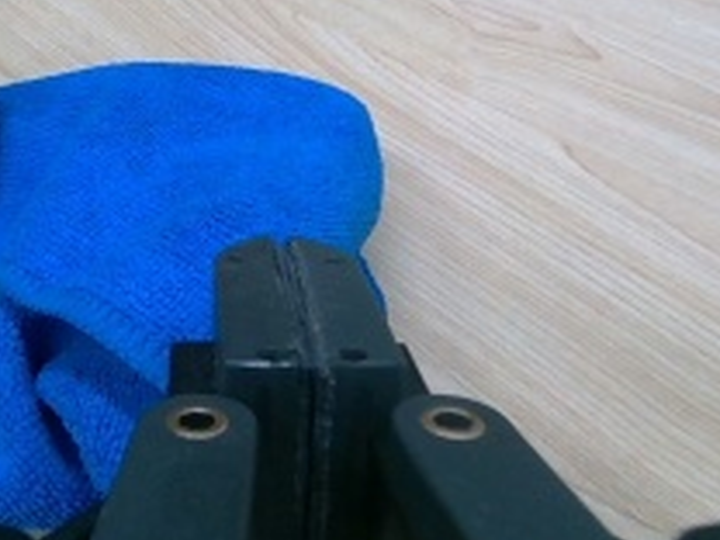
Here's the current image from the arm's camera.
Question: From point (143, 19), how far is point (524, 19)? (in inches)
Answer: 5.8 inches

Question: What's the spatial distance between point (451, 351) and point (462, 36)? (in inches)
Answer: 5.6 inches

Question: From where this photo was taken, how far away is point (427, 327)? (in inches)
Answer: 8.0 inches

